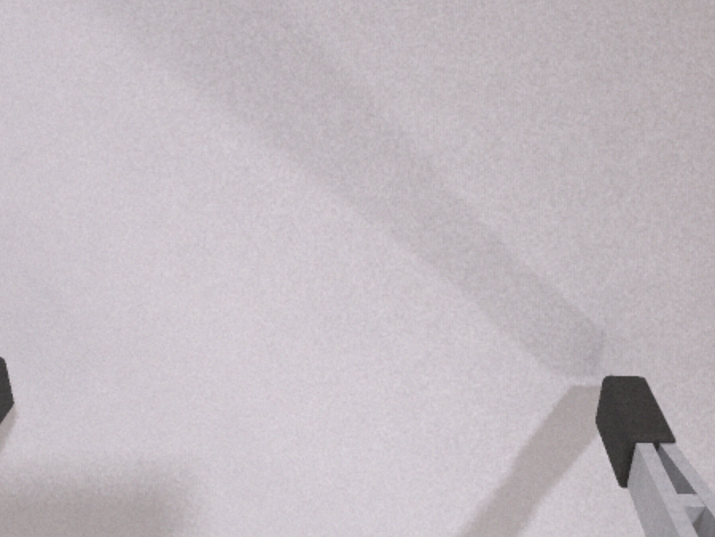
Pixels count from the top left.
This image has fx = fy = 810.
Input: Between point (x=281, y=461) and point (x=486, y=37), what's closest to the camera?
Output: point (x=486, y=37)
Input: For this image, determine the depth of point (x=621, y=289).
Output: 120 mm
Input: Estimate depth: point (x=209, y=311).
Output: 127 mm
Input: What depth does the camera see point (x=210, y=72) at?
Output: 109 mm
Input: Between point (x=486, y=37) and point (x=210, y=72), what's the distance?
Output: 36 mm
